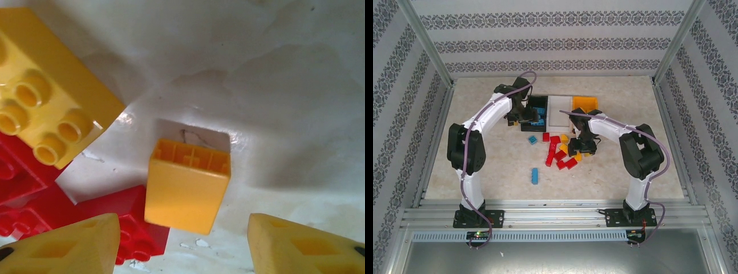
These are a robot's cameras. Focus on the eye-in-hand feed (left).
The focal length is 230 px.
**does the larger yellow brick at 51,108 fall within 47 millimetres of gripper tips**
no

